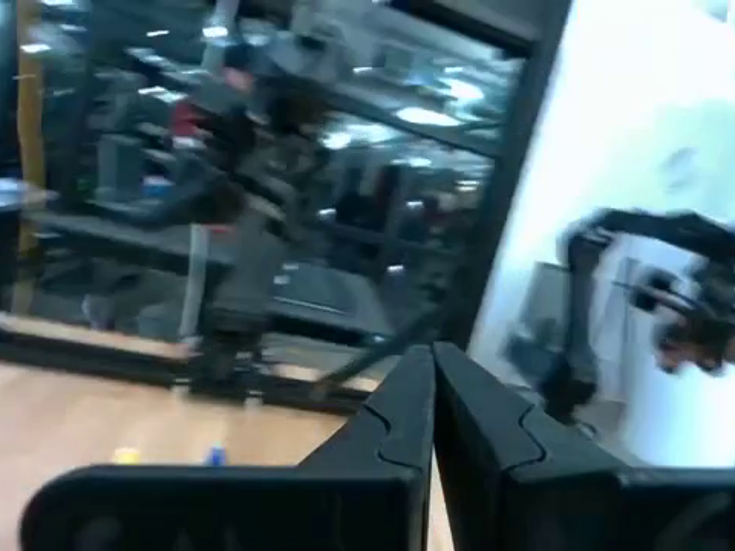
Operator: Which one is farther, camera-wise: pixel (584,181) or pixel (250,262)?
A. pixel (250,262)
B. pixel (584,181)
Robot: B
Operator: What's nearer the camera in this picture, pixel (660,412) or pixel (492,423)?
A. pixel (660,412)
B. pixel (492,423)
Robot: B
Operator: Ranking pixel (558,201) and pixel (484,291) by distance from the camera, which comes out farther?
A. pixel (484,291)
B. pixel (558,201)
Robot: B
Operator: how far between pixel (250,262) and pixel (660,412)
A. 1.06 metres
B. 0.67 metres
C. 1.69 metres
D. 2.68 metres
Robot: A
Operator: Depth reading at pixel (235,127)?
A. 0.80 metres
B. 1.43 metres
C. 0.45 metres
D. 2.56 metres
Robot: C
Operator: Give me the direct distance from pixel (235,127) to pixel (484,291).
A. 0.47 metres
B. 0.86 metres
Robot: A
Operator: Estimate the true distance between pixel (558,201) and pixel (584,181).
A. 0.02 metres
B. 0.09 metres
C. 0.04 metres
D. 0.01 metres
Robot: B
